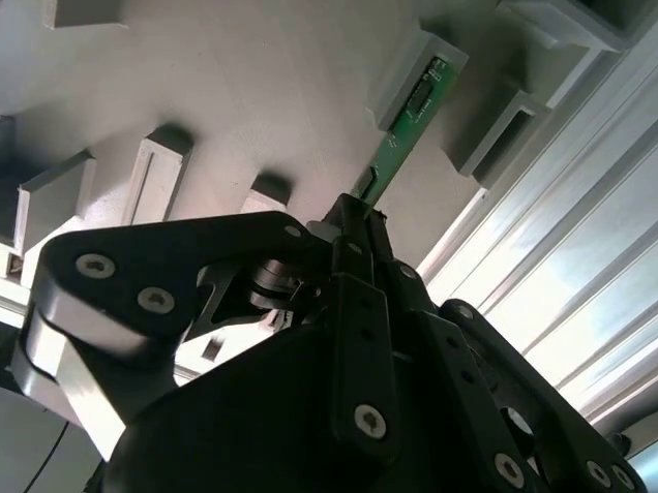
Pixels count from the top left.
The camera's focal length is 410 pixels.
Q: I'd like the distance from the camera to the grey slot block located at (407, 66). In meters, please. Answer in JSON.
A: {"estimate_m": 0.145}
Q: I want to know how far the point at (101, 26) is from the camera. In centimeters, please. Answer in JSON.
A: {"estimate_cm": 15.3}
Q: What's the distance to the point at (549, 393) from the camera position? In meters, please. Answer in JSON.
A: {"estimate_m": 0.104}
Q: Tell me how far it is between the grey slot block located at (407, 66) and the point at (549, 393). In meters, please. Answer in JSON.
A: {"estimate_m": 0.113}
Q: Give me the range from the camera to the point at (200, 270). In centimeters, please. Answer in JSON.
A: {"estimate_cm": 8.8}
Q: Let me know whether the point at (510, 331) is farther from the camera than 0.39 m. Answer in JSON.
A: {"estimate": false}
